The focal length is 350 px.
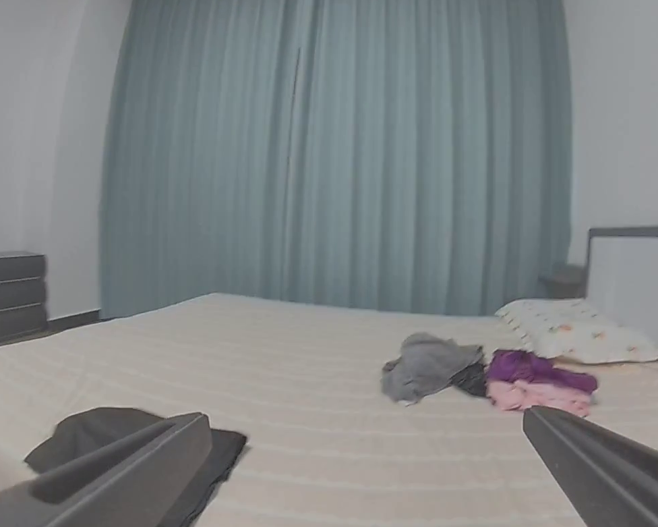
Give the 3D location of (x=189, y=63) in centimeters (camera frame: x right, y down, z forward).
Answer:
(-104.1, -143.1, 223.3)

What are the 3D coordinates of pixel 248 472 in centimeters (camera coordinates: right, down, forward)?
(-13.2, 33.3, 51.3)

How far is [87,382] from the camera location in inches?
28.80

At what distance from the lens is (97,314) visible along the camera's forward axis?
8.377 ft

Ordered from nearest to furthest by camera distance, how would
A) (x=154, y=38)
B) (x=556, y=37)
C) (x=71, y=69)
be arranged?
(x=556, y=37), (x=71, y=69), (x=154, y=38)

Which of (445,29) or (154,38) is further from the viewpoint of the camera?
(154,38)

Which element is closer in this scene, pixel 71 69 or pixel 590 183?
pixel 590 183

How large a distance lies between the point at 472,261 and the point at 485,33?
1.389m

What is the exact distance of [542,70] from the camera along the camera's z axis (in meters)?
1.661

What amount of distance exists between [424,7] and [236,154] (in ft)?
4.993

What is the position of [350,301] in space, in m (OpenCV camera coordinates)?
(0.125, 0.228, 2.067)

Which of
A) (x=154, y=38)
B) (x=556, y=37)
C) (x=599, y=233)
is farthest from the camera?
(x=154, y=38)

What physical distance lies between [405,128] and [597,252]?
1.224 metres

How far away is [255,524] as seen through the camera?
15.85 inches

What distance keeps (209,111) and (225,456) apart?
224.0 cm

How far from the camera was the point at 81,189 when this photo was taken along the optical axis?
7.611 ft

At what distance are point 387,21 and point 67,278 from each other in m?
2.844

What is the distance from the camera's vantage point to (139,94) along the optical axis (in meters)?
2.358

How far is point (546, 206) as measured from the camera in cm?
174.3

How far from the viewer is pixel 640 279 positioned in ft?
3.291

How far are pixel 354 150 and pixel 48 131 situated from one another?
2.237 metres

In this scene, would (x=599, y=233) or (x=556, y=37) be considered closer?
(x=599, y=233)

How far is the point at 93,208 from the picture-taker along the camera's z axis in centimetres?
244.3
